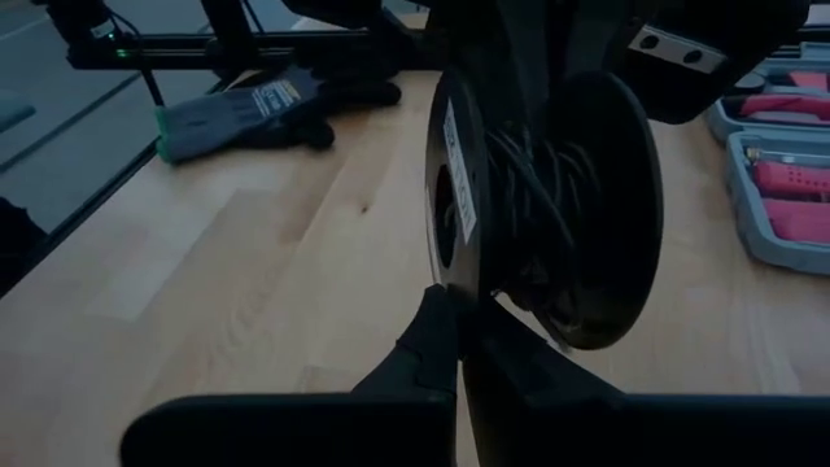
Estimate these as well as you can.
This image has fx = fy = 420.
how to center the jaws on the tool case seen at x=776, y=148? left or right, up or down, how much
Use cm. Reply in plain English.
The move is 25 cm right and 1 cm up.
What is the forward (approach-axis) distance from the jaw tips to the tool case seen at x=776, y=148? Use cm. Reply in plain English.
22 cm ahead.
